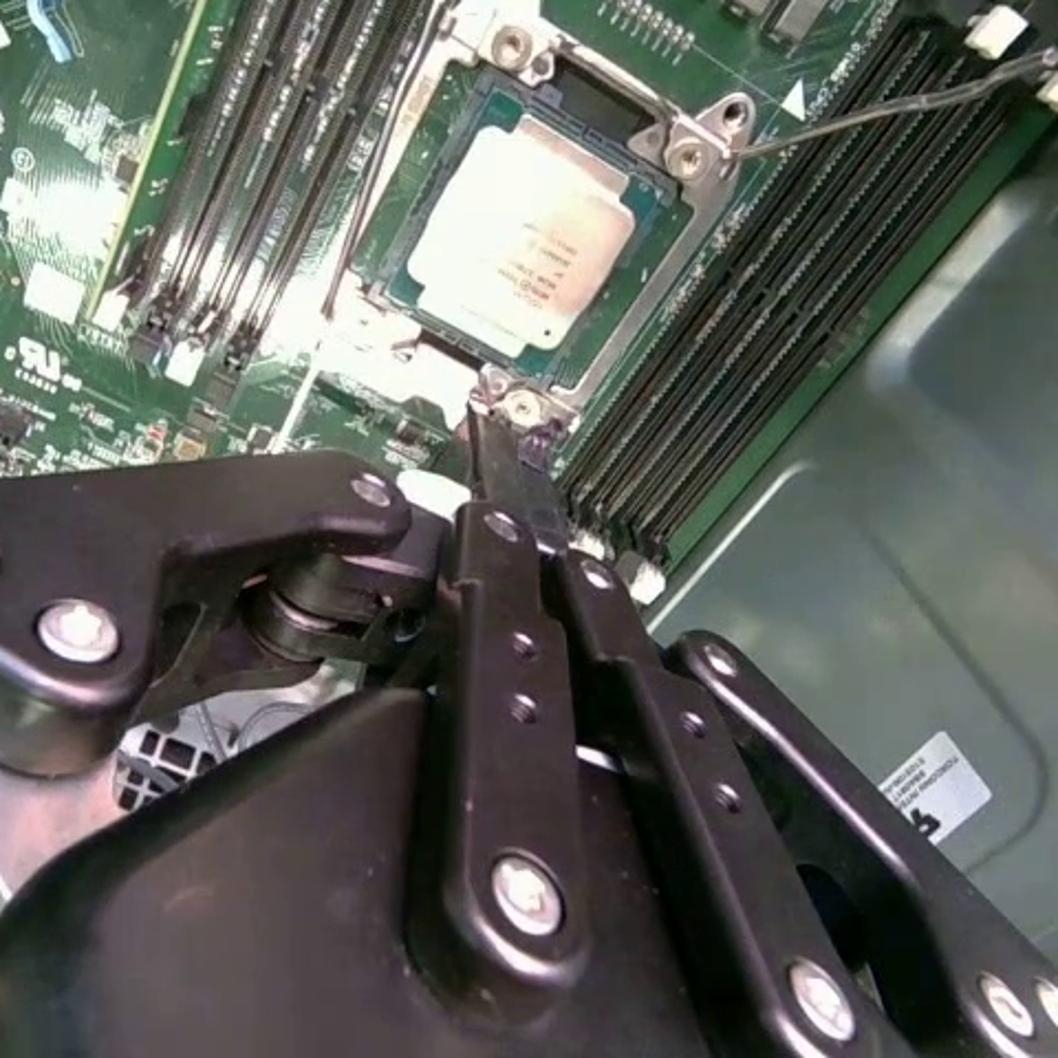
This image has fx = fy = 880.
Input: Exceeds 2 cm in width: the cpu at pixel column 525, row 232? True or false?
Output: True.
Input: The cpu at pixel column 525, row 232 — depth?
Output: 0.200 m.
